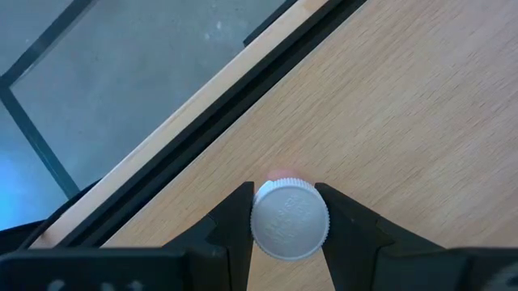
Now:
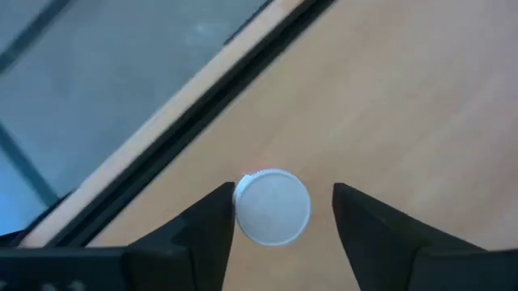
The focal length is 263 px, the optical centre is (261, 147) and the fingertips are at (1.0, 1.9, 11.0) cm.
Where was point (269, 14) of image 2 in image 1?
[292, 14]
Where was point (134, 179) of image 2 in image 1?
[154, 173]
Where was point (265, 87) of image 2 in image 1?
[287, 90]
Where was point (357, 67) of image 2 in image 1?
[383, 72]
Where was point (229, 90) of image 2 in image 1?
[249, 90]
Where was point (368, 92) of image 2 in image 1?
[394, 99]
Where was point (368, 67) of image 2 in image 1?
[396, 72]
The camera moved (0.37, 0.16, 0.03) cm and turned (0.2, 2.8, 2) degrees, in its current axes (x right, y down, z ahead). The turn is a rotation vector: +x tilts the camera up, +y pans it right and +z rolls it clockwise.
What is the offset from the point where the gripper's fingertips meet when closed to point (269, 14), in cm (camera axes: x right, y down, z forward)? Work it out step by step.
Match in image 1: (292, 14)
Lens distortion: small
Corrected for the turn = (292, 14) rotated by (-0.2, -2.8, -2) degrees = (274, 15)
Disparity in x = 274 − 269 = 5 px, too small to triangulate
Estimated depth ≈ 19.1 cm
Right of the camera = (x − centre x) × depth / focal length = (269 − 261) × 19.1 / 263 = 0.6 cm
Down from the camera = (y − centre y) × depth / focal length = (14 − 147) × 19.1 / 263 = -9.7 cm
From the fingertips = (right, down, depth) − fingertips = (0.6, -9.7, 19.1) − (1.0, 1.9, 11.0) = (-0.4, -11.6, 8.1) cm
Would the fingertips close on that exact spot? no
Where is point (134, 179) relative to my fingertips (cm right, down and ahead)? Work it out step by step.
Match in image 1: (154, 173)
Lens distortion: small
Corrected for the turn = (154, 173) rotated by (-0.2, -2.8, -2) degrees = (140, 179)
Disparity in x = 140 − 134 = 6 px, too small to triangulate
Estimated depth ≈ 19.2 cm
Right of the camera = (x − centre x) × depth / focal length = (134 − 261) × 19.2 / 263 = -9.3 cm
Down from the camera = (y − centre y) × depth / focal length = (179 − 147) × 19.2 / 263 = 2.3 cm
From the fingertips = (right, down, depth) − fingertips = (-9.3, 2.3, 19.2) − (1.0, 1.9, 11.0) = (-10.3, 0.4, 8.2) cm
Would the fingertips close on that exact spot? no
